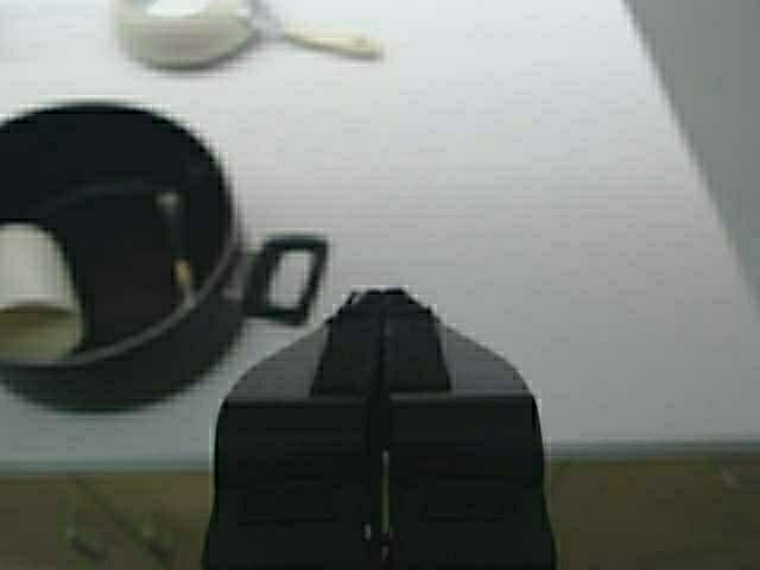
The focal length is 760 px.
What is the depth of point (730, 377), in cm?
59.8
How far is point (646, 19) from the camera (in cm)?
80.8
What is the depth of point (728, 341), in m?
0.614
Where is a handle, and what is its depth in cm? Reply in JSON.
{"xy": [354, 46], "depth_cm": 75.3}
